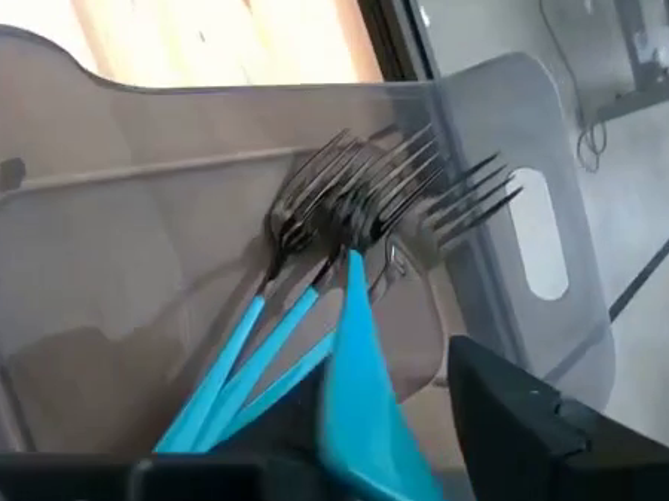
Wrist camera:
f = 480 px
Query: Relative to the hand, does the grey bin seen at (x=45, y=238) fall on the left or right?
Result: In this image, the grey bin seen at (x=45, y=238) sits on the gripper's left.
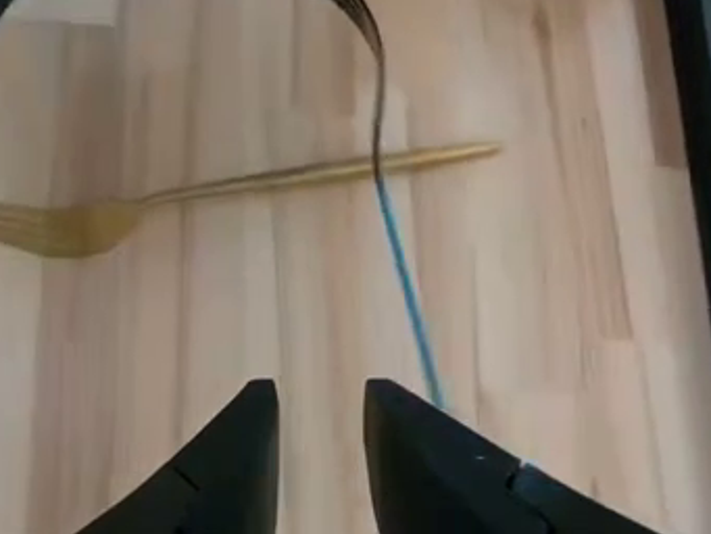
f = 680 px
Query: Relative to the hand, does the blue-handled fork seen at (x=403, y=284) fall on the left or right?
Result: In this image, the blue-handled fork seen at (x=403, y=284) sits on the gripper's right.
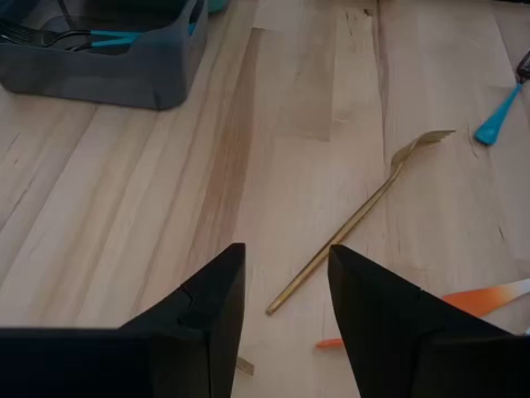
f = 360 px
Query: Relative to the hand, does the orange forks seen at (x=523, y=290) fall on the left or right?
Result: In this image, the orange forks seen at (x=523, y=290) sits on the gripper's right.
